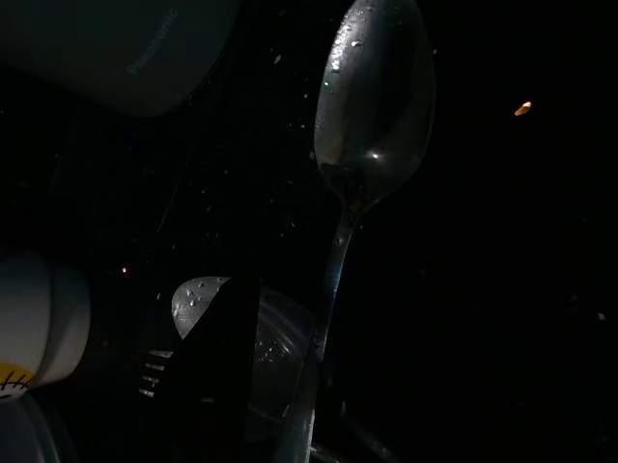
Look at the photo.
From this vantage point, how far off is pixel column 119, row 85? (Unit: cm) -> 17.7 cm.
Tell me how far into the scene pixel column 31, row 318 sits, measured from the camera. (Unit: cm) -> 19.6 cm.
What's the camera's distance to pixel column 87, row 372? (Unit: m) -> 0.212 m.
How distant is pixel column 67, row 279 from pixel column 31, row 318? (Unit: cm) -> 2.8 cm.
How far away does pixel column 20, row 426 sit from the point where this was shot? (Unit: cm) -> 20.6 cm.
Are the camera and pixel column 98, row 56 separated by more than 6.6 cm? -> Yes.
